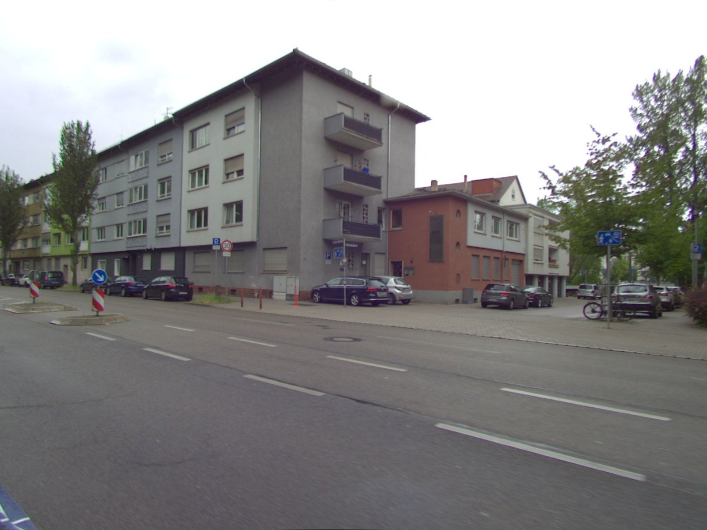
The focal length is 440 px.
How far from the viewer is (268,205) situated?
26.4m

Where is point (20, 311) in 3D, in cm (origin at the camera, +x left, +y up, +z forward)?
(1150, -156, 1473)

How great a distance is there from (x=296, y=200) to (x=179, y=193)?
13.2 metres

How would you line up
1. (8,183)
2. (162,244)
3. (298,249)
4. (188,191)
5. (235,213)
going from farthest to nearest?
(8,183) > (162,244) > (188,191) > (235,213) > (298,249)

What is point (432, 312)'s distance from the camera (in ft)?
63.2

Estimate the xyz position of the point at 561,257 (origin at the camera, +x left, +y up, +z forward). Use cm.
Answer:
(-2124, 79, 4602)

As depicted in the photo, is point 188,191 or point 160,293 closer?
point 160,293

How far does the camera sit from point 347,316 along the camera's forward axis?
675 inches

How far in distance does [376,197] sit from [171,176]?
55.4ft

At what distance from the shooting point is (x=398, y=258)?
29.8 metres

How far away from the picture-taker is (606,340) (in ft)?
38.5

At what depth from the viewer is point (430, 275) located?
28.2m

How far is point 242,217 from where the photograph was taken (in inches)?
1075

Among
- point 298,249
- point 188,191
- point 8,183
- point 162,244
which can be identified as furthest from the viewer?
point 8,183

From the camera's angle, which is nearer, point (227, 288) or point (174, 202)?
point (227, 288)

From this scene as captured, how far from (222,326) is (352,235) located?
14.5m

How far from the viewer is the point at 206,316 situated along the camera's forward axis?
14956mm

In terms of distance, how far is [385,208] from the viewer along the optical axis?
99.3ft

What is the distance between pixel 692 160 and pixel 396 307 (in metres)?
53.9

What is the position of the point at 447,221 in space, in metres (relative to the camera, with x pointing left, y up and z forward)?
(-5.80, 2.59, 27.61)

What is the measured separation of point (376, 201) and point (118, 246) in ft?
85.5

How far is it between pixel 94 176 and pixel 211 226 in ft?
55.8
